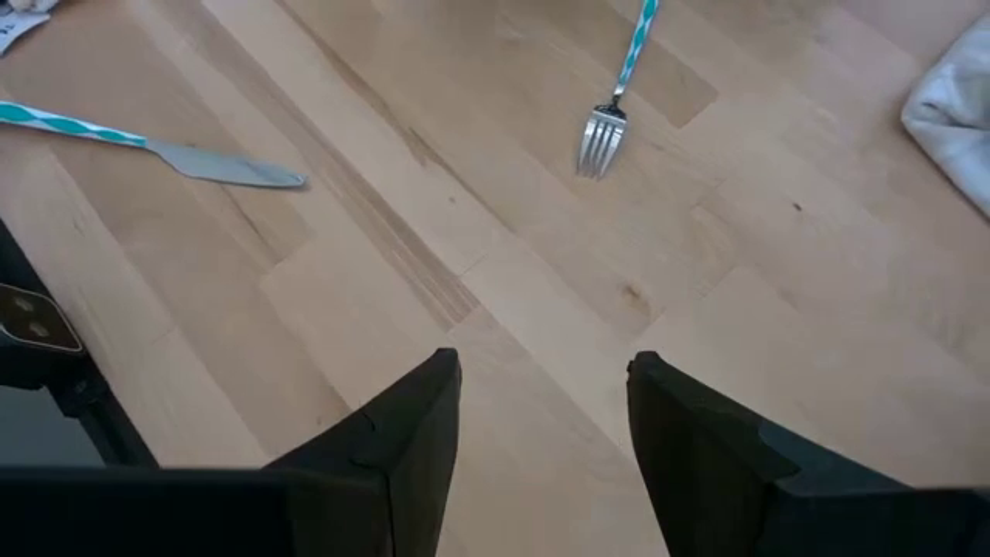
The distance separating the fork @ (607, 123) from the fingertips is 0.258 metres.
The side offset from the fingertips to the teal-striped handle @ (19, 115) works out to 0.321 metres to the left.
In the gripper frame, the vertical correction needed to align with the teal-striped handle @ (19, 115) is 0.044 metres up.
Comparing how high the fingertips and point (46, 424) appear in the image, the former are higher.
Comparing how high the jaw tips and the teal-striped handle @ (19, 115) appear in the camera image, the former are lower.
